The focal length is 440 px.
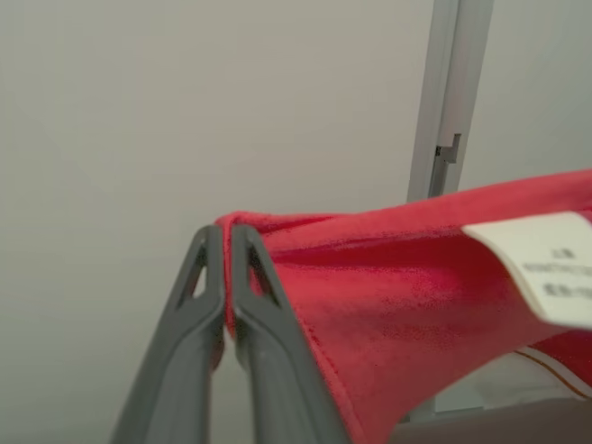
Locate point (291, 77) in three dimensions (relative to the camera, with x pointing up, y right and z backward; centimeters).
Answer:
(12.4, -0.4, -37.6)

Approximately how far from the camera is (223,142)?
38.2 cm

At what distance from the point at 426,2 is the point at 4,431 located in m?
0.580

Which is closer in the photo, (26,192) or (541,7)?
(26,192)

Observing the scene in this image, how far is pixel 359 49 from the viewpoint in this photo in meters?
0.383

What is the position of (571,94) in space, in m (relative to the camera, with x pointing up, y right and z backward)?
(0.129, 0.275, -0.469)

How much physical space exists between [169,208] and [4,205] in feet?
0.459

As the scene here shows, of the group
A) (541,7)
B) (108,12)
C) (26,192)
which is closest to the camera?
(108,12)

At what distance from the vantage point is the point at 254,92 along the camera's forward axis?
0.371 meters

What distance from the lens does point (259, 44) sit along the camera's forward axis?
354 mm

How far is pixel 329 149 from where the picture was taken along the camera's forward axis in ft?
1.367

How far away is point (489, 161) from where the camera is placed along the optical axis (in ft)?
1.563

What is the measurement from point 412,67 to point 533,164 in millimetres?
184

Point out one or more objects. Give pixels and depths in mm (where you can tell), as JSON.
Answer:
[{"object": "upright white frame post", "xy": [457, 43], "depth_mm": 419}, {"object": "garment", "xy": [470, 277]}, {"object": "white care label", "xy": [571, 272]}]

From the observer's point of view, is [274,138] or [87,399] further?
[87,399]

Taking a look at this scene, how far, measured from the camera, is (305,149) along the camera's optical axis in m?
0.409

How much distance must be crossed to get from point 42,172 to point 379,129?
0.303 m

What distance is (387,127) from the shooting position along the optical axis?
0.426 metres
